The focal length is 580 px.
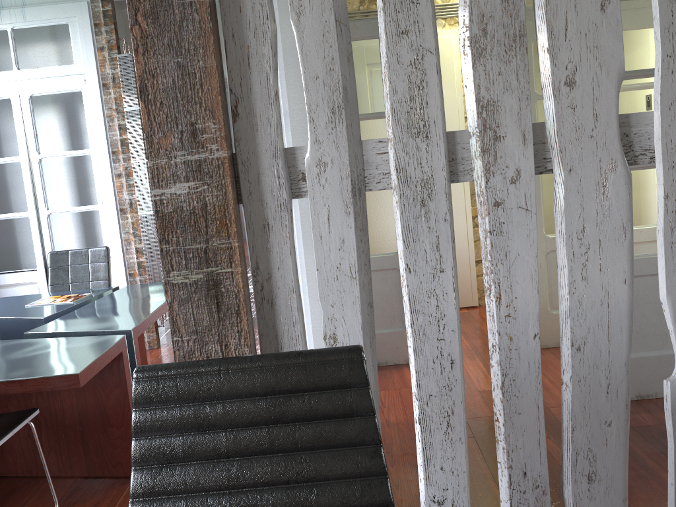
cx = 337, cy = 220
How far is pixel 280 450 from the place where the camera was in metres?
1.03

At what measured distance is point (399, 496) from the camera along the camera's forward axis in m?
2.33

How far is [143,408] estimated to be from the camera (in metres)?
1.04

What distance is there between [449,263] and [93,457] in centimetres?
218

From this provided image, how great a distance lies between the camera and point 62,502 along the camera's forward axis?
254 centimetres

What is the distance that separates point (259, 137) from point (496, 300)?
0.66 m

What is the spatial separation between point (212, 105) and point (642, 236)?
3.32 meters

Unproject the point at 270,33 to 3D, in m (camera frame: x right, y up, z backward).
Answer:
(-0.15, 0.41, -1.29)

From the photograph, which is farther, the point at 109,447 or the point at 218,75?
the point at 109,447

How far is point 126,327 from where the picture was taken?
2784mm

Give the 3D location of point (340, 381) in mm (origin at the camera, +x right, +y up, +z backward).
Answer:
(5, -283, -1028)

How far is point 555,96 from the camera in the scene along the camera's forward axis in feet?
4.29

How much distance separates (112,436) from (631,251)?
2.35 meters

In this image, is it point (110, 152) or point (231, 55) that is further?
point (110, 152)

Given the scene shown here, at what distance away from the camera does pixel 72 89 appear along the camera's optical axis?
4.44 metres

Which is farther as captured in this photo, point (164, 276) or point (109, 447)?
point (109, 447)

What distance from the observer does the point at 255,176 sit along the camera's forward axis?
1327 millimetres

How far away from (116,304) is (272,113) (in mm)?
2424

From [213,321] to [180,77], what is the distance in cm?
54

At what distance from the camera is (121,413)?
104 inches

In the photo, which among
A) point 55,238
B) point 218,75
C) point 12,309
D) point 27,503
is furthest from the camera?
point 55,238

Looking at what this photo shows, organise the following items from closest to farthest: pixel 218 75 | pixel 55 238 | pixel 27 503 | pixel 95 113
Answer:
1. pixel 218 75
2. pixel 27 503
3. pixel 95 113
4. pixel 55 238

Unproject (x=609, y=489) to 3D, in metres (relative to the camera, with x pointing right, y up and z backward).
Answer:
(0.65, -0.65, -1.41)
